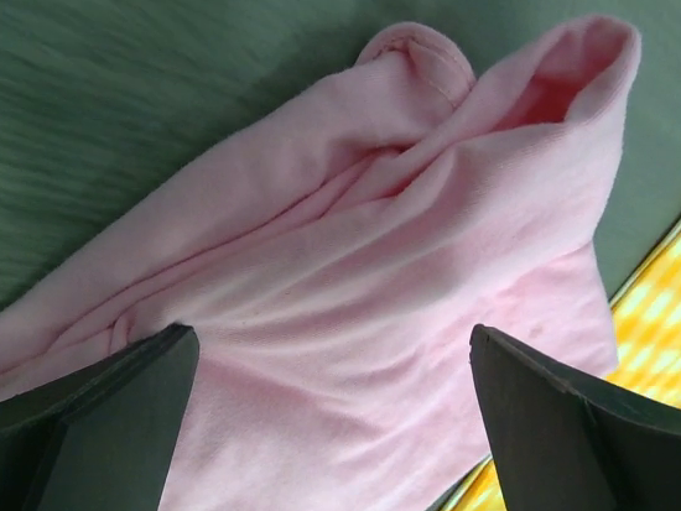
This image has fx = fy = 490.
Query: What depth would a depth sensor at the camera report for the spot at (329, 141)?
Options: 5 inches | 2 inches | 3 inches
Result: 5 inches
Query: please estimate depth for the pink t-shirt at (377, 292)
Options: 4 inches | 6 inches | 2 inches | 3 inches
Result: 6 inches
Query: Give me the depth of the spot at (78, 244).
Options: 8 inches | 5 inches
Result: 5 inches
